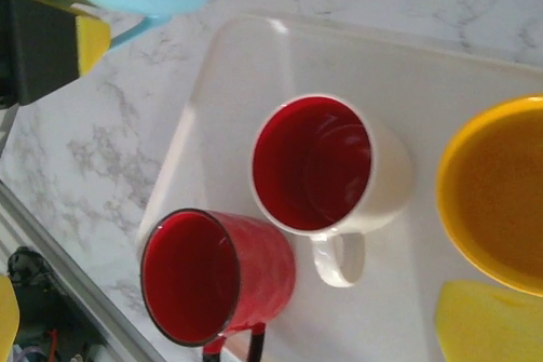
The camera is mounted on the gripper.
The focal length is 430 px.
> Must the end effector translate rightward to align with the yellow cup at <502, 177>? Reply YES or NO.
YES
> Determine if the end effector, advanced 30 cm along its pointing direction, would still be short of the red cup at <217, 269>. Reply YES or NO.
NO
> Is the gripper to the left of the white cup at <329, 170> in the image? Reply YES or NO.
YES
> Please estimate how far the yellow cup at <502, 177> lies ahead of the gripper tips along its pointing axis. Report lengths in cm. Just the number.
15
